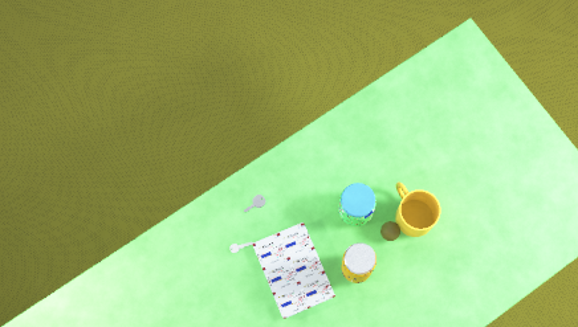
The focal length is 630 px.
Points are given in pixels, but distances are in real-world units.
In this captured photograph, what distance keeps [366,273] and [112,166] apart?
1449 millimetres

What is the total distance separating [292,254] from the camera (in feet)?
4.351

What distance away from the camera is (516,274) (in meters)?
1.301

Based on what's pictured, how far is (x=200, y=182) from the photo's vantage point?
7.691ft

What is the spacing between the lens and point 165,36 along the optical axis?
252.1 cm

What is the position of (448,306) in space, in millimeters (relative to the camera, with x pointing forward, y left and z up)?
(1291, -340, -305)

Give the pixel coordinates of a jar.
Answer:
[358, 262]

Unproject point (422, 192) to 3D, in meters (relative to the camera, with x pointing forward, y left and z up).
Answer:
(1.293, -0.279, -0.061)

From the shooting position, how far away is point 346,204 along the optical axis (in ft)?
4.167

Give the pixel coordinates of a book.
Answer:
[293,270]

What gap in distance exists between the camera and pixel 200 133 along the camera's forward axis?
2.399m

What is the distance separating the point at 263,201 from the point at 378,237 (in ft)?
0.865

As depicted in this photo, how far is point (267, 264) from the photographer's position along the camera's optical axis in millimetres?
1324

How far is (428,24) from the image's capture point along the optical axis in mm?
2475
